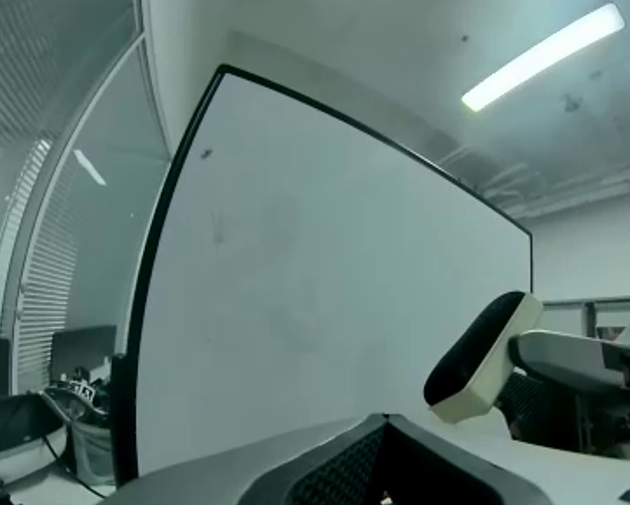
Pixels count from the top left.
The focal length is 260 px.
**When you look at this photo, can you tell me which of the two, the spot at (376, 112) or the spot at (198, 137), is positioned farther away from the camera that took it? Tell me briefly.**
Farther: the spot at (376, 112)

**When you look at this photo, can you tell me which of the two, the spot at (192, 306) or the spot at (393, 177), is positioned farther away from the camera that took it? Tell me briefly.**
Farther: the spot at (393, 177)

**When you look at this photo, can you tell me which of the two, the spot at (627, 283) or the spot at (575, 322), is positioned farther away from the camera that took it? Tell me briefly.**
Farther: the spot at (575, 322)

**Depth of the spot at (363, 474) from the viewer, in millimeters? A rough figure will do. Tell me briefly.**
It's roughly 76 mm from the lens.

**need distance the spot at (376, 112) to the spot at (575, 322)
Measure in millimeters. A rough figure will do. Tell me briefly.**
It's about 3141 mm.

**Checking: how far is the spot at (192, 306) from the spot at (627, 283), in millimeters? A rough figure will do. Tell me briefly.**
About 3246 mm.

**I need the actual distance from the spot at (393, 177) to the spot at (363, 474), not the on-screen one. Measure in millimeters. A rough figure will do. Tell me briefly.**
About 628 mm apart.

